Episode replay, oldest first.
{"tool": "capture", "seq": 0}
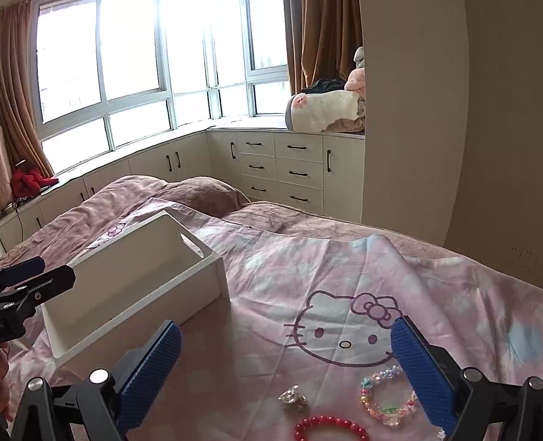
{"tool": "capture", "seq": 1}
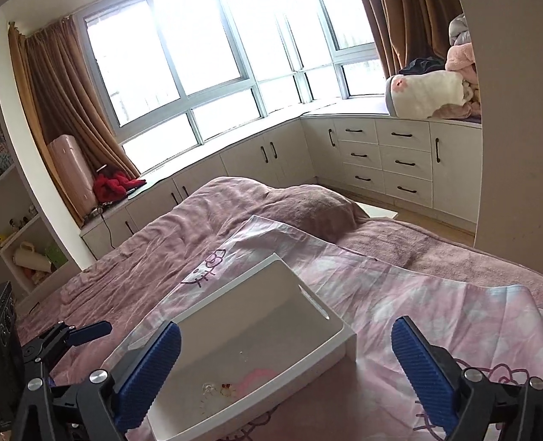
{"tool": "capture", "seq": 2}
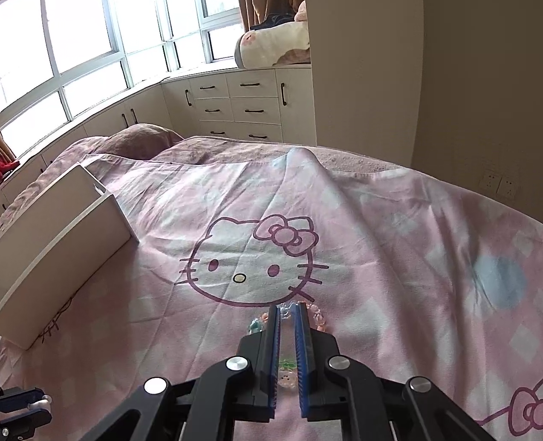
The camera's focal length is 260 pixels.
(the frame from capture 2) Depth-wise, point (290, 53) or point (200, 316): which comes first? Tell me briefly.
Point (200, 316) is nearer the lens.
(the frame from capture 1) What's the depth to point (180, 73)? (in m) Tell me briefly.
That's 1.950 meters.
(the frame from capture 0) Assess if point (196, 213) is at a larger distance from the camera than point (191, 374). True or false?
true
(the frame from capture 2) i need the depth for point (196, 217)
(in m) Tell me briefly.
About 0.371 meters.
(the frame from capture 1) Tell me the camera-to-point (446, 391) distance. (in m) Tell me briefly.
Point (446, 391) sits about 0.054 meters away.
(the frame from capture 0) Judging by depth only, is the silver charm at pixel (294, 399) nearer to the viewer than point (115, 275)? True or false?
true
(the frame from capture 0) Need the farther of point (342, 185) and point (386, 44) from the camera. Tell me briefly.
It's point (342, 185).
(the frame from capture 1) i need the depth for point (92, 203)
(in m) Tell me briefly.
Depth: 1.490 meters.
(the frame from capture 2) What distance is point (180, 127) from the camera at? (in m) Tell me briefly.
It's roughly 1.938 meters from the lens.
